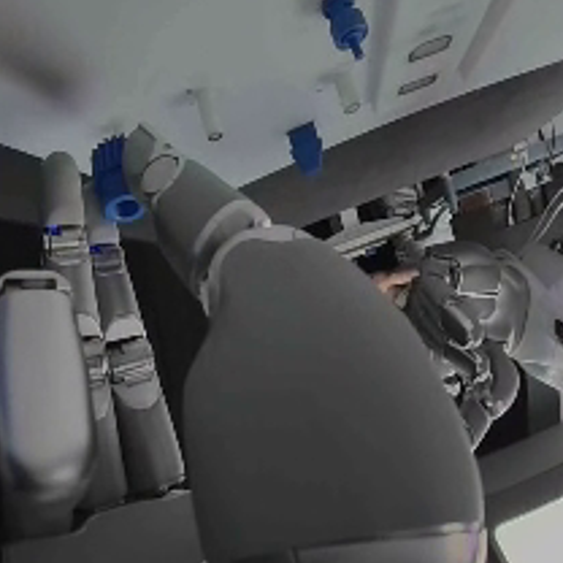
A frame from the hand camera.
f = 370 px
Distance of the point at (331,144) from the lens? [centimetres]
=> The camera is 27.6 cm from the point at (331,144).
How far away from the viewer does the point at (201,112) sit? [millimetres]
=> I'd estimate 151 mm.
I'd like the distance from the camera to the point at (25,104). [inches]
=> Roughly 4.0 in.
